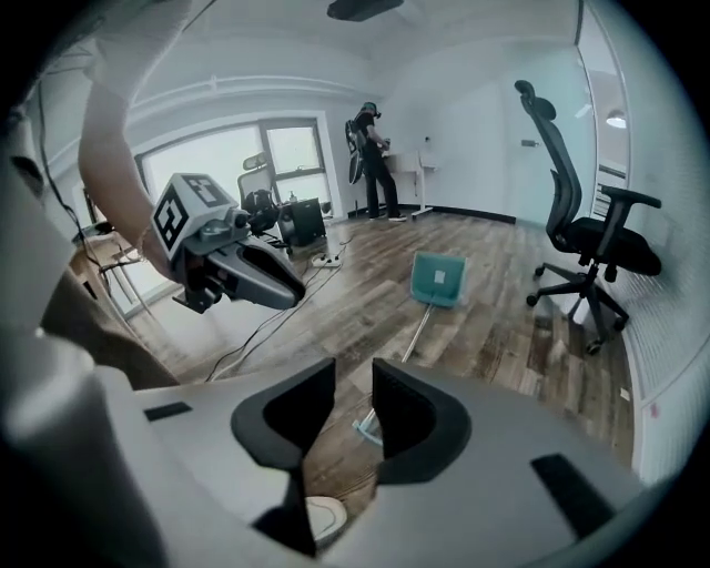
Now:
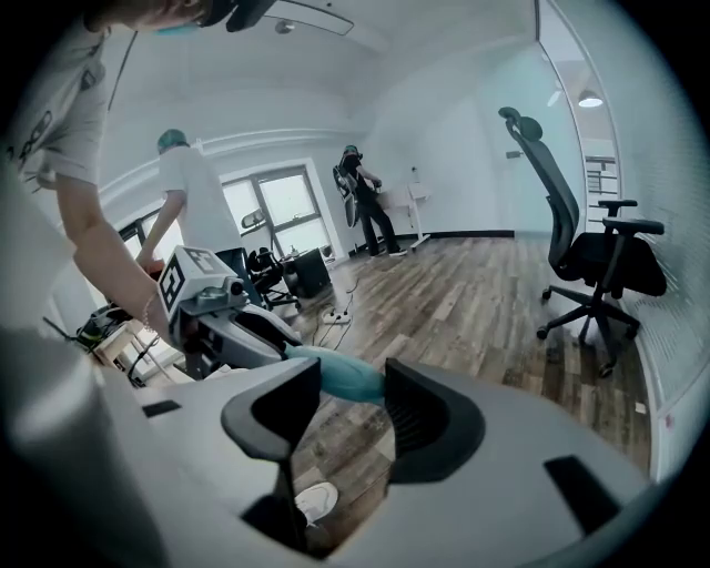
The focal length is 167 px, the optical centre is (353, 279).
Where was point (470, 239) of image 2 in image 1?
[471, 217]
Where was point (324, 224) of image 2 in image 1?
[327, 180]
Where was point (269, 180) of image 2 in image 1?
[277, 127]
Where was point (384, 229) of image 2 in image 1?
[387, 193]
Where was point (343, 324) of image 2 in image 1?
[332, 268]
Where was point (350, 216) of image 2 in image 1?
[352, 171]
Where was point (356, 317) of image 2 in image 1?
[347, 263]
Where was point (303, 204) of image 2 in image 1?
[308, 157]
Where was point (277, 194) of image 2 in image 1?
[284, 143]
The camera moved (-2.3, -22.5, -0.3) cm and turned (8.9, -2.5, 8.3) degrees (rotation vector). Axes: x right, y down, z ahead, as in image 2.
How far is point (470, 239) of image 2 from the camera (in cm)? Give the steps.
Same point in image 1: (471, 217)
Lens distortion: too large to triangulate
Depth ≈ 210.0 cm
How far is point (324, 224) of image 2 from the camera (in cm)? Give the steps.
Same point in image 1: (327, 180)
Lens distortion: too large to triangulate
Depth ≈ 295.8 cm
